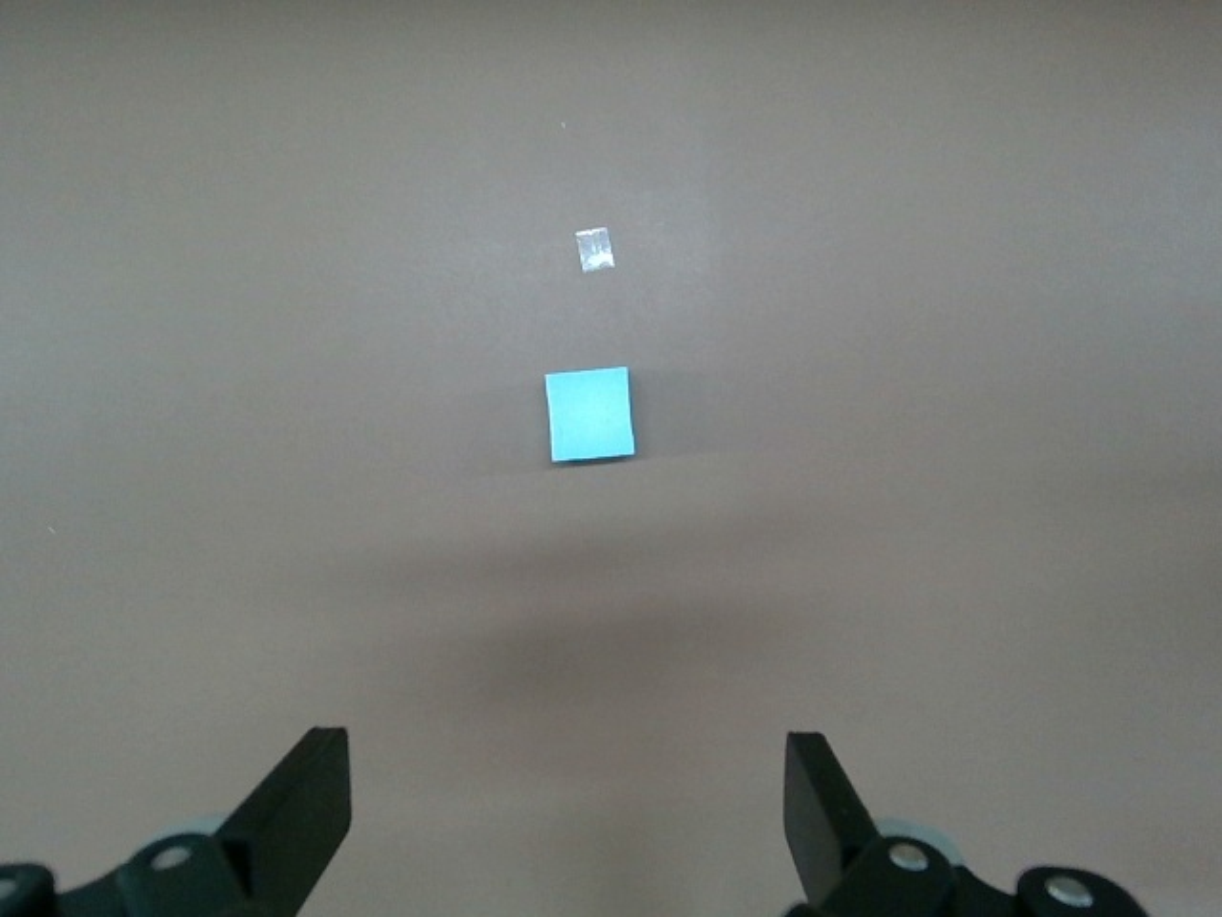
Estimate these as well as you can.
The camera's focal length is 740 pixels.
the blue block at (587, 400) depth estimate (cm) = 56
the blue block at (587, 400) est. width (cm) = 6
